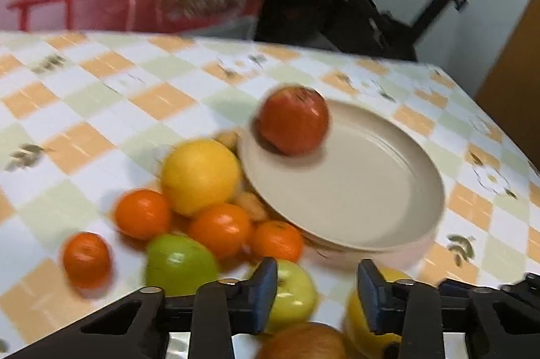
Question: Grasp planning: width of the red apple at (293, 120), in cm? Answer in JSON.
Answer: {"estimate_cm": 6.4}

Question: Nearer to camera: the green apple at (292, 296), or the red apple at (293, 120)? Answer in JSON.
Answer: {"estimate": "green apple"}

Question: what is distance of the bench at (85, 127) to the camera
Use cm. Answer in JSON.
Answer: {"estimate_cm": 28.1}

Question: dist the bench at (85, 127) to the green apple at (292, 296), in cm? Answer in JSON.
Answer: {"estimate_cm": 25.1}

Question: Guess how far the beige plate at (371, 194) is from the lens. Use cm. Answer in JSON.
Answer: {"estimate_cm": 32.7}

